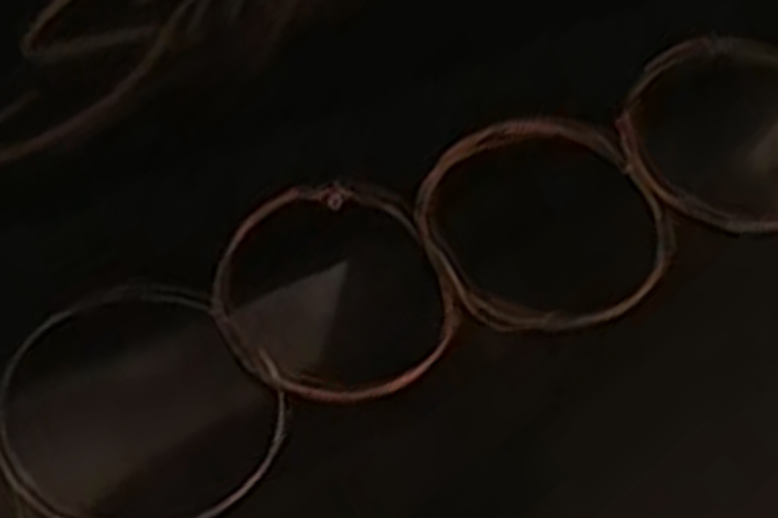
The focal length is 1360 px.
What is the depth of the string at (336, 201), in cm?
37.7
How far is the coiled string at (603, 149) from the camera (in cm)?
40.0
